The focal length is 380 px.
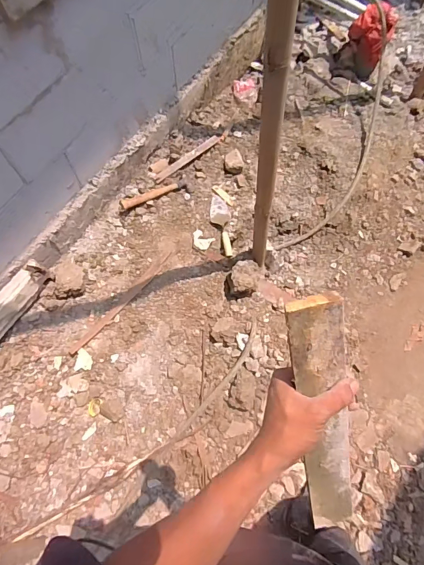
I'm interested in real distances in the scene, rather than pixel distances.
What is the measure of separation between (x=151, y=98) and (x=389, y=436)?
4.997 feet

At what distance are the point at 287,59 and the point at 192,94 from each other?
3.231ft

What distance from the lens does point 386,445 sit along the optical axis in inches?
51.38

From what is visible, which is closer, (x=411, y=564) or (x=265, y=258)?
(x=411, y=564)

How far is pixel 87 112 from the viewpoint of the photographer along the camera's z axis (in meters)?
1.237

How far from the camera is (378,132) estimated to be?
1.794 meters

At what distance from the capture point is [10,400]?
1330 mm

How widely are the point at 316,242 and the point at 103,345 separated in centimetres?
99.6

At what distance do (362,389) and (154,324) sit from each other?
0.811 meters

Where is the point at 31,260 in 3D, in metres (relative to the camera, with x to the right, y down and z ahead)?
(-0.639, -0.078, 1.346)

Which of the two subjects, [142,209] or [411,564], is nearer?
[411,564]

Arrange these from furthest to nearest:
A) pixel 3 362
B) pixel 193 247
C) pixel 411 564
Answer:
pixel 193 247 → pixel 3 362 → pixel 411 564

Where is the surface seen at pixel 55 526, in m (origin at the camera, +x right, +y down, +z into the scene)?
(-0.503, 0.780, 1.202)

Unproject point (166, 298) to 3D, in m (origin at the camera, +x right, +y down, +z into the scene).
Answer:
(-0.175, 0.064, 1.467)

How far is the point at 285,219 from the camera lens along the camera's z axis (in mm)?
1680

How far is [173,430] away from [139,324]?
1.314 ft

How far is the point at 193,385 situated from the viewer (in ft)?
4.447

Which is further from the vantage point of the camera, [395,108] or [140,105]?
[395,108]

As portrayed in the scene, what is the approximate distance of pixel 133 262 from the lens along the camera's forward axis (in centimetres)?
151.8

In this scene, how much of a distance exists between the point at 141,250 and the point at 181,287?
0.743 ft

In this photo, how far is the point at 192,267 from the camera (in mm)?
1543

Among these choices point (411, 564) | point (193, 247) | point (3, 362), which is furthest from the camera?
point (193, 247)

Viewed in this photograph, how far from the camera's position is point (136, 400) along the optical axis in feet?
4.413
